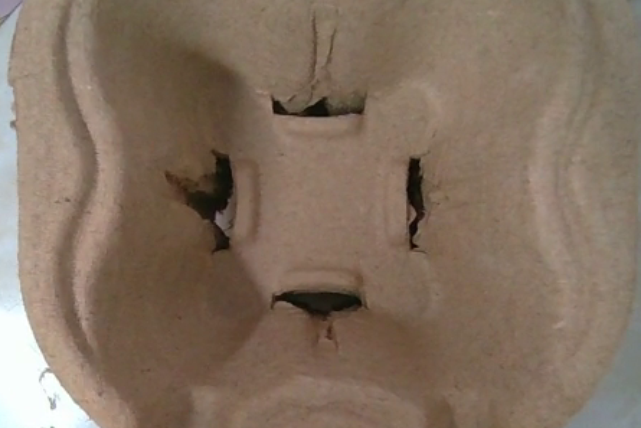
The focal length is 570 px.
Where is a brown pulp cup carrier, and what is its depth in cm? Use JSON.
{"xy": [329, 221], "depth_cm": 13.1}
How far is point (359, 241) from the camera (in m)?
0.130
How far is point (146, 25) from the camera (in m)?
0.102
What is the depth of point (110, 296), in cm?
9.8
